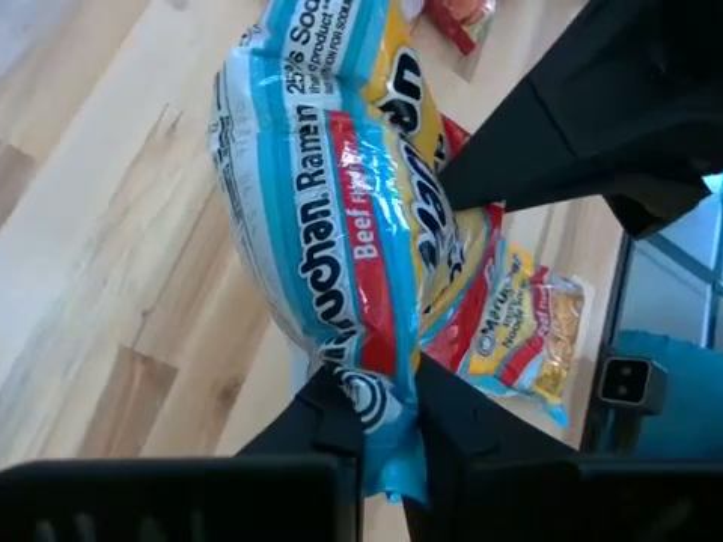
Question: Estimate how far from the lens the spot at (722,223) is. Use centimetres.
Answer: 224.7 cm

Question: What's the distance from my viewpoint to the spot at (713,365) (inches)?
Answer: 26.5 in

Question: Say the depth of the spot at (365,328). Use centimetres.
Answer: 9.0 cm

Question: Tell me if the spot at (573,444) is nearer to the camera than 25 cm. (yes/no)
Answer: no

